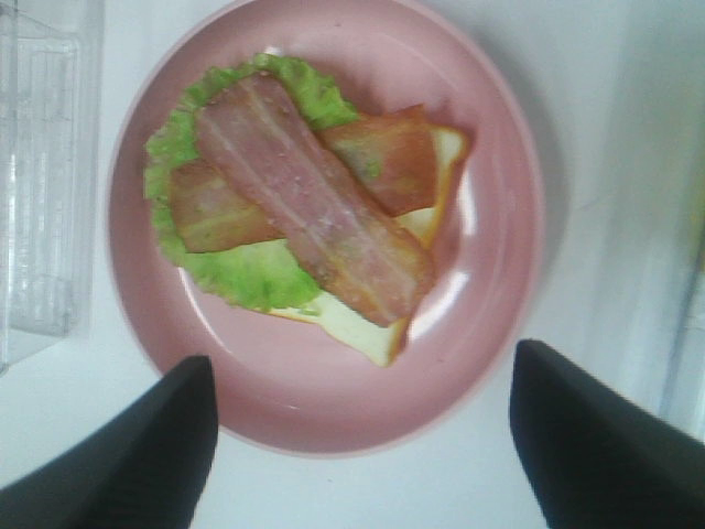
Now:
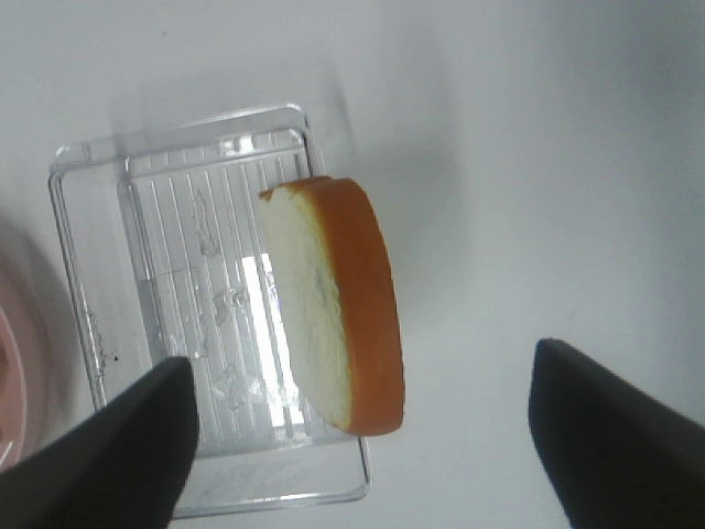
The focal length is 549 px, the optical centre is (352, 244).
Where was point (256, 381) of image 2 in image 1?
out of view
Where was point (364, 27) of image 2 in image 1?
out of view
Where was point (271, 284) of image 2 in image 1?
out of view
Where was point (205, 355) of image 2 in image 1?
out of view
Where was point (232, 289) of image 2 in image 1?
out of view
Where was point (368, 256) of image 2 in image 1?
out of view
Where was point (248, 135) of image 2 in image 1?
out of view
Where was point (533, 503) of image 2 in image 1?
out of view
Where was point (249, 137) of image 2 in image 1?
out of view
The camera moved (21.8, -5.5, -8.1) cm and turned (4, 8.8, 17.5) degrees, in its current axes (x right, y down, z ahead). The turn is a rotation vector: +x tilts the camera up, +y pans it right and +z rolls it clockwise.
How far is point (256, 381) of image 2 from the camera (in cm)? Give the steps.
In image 1: out of view, so can't triangulate
Depth ≈ 32.5 cm
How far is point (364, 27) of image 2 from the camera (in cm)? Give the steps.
In image 1: out of view, so can't triangulate
Depth ≈ 30.1 cm
